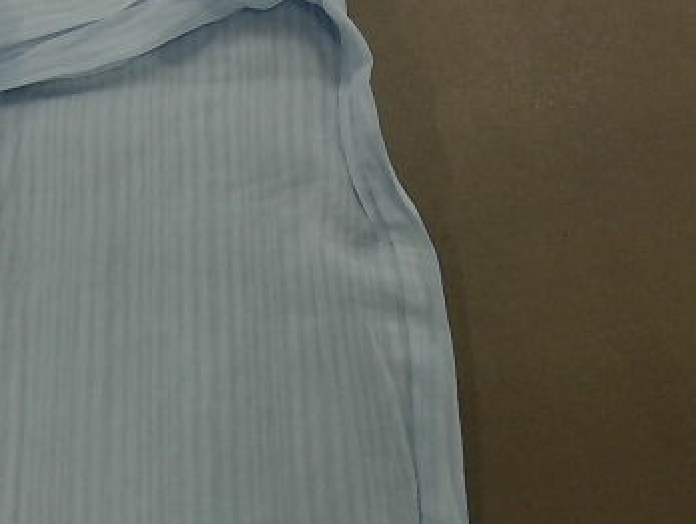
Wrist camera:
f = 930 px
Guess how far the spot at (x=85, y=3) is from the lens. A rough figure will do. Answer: The z-distance from the camera to the spot at (x=85, y=3) is 13 in.
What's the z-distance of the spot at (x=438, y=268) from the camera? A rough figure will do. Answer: From the lens, the spot at (x=438, y=268) is about 11 in away.
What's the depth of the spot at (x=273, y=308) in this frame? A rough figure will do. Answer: From the lens, the spot at (x=273, y=308) is about 11 in away.
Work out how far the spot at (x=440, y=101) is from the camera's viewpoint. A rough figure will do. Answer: Looking through the camera, the spot at (x=440, y=101) is about 12 in away.
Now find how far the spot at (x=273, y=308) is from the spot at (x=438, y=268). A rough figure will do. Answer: From the spot at (x=438, y=268) to the spot at (x=273, y=308) it is 2 in.
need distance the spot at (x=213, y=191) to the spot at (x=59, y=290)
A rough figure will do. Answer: Between the spot at (x=213, y=191) and the spot at (x=59, y=290), the distance is 2 in.
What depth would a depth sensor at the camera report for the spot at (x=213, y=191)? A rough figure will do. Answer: The spot at (x=213, y=191) has a depth from the camera of 12 in.
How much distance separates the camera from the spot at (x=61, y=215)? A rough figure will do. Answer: The picture puts the spot at (x=61, y=215) at a depth of 12 in.
